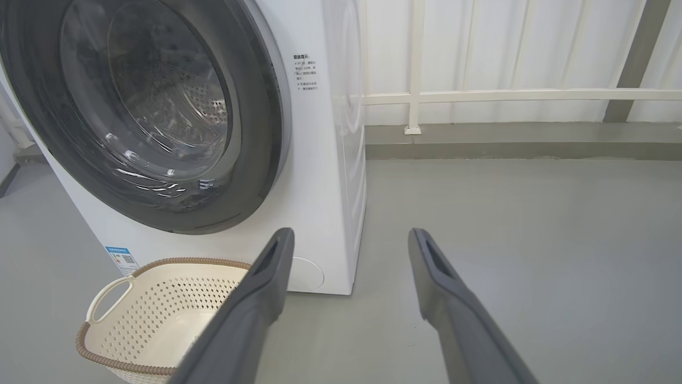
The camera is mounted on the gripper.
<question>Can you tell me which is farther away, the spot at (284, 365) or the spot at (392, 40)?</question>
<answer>The spot at (392, 40).</answer>
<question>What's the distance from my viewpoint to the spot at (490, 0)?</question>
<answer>Approx. 968 millimetres.</answer>
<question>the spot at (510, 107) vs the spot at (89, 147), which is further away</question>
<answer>The spot at (510, 107).</answer>
